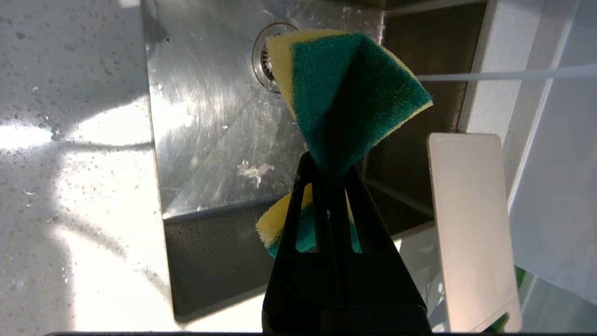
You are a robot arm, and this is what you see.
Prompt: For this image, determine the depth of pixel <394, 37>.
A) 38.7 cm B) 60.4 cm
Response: B) 60.4 cm

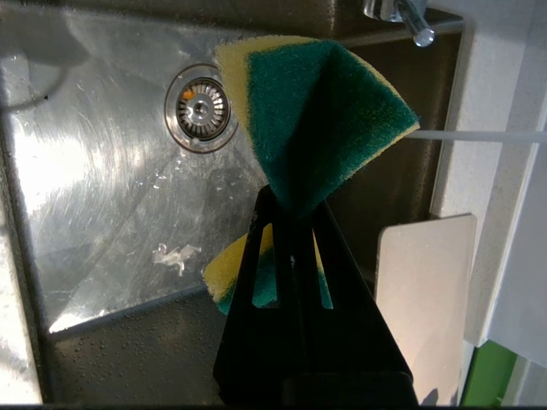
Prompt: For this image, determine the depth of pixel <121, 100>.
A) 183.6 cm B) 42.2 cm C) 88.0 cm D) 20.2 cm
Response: B) 42.2 cm

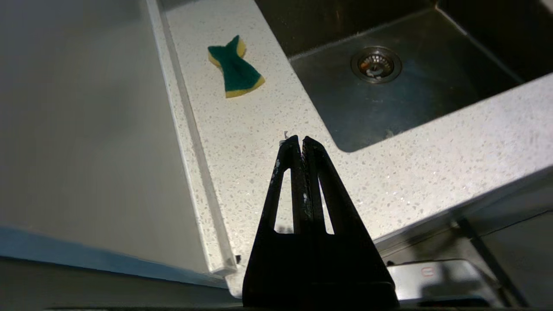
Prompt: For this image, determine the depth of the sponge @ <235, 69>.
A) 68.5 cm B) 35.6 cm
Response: B) 35.6 cm

